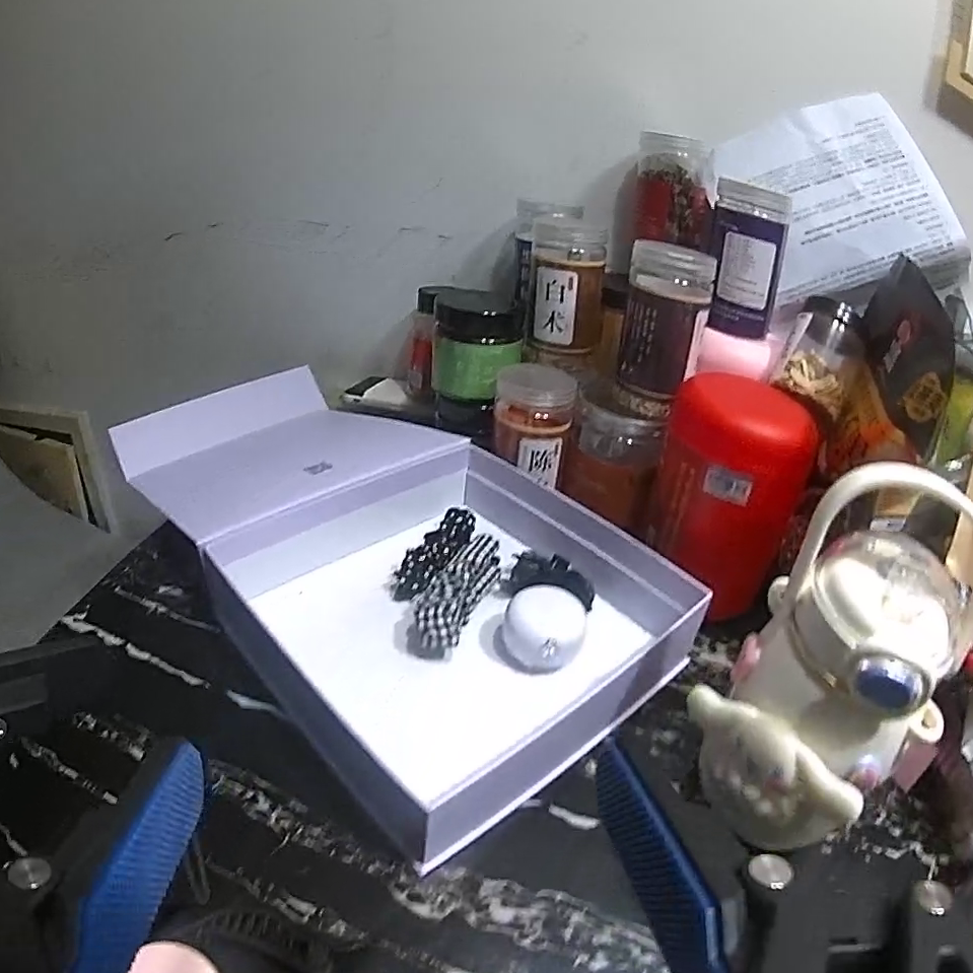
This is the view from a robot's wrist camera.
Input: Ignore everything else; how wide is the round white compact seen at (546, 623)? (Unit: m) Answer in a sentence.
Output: To fit around the round white compact seen at (546, 623), the fingers should spread 0.048 metres.
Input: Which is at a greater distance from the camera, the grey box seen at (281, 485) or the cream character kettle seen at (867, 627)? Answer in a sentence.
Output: Between the grey box seen at (281, 485) and the cream character kettle seen at (867, 627), the more distant from the lens is the grey box.
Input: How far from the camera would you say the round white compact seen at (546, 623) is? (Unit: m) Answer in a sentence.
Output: The round white compact seen at (546, 623) lies at roughly 0.351 metres from the camera.
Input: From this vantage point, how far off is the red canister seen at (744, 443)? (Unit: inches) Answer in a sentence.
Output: The depth of the red canister seen at (744, 443) is 12.6 inches.
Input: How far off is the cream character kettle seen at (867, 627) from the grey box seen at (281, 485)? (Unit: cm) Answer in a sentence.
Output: As the crow flies, the grey box seen at (281, 485) to the cream character kettle seen at (867, 627) is 36.8 centimetres.
